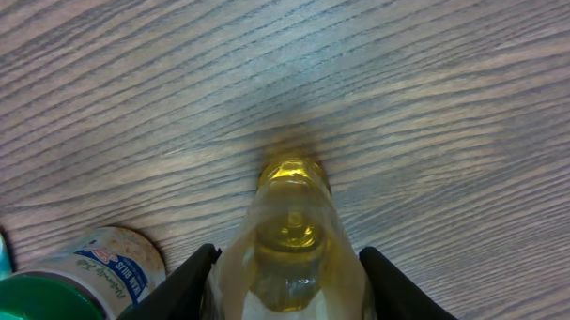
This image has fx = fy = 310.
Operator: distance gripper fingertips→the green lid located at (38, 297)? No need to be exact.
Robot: ~4 inches
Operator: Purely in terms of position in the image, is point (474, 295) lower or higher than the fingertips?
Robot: lower
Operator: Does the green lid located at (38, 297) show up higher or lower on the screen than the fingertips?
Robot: lower
